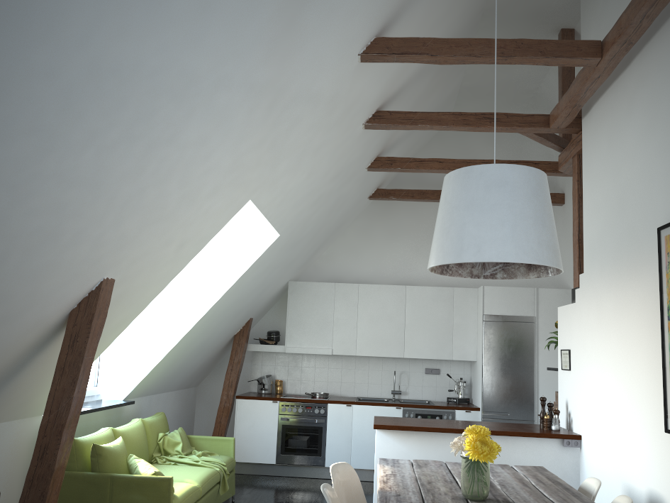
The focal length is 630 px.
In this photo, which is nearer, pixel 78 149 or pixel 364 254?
pixel 78 149

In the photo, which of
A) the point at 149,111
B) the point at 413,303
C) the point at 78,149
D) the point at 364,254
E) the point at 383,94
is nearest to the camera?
the point at 78,149

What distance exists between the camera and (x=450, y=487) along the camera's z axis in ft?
11.3

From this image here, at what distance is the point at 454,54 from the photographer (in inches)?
167

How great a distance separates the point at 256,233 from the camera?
19.9ft

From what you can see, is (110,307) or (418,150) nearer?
(110,307)

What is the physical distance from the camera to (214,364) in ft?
26.9

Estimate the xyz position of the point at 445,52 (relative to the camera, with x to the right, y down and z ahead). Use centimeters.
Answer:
(74, -133, 423)

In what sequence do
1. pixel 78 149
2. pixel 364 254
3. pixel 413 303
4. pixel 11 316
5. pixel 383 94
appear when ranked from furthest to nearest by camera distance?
pixel 364 254 → pixel 413 303 → pixel 383 94 → pixel 11 316 → pixel 78 149

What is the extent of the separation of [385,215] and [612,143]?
4.22m

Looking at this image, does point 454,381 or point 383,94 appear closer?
point 383,94

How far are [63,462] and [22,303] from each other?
105 cm

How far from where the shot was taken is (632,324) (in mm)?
4118

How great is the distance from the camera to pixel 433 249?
328 centimetres

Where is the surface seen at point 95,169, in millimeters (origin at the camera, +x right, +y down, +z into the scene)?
(-1063, -365, 2806)

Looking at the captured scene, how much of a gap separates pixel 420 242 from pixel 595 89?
4069 mm

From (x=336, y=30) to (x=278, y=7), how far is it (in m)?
0.76

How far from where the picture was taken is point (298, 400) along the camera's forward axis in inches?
296

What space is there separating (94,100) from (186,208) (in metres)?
1.48

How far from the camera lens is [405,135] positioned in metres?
7.27

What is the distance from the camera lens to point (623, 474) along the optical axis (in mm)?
4160

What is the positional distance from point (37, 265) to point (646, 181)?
357 cm

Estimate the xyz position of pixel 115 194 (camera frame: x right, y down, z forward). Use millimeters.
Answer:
(-1075, -282, 3102)
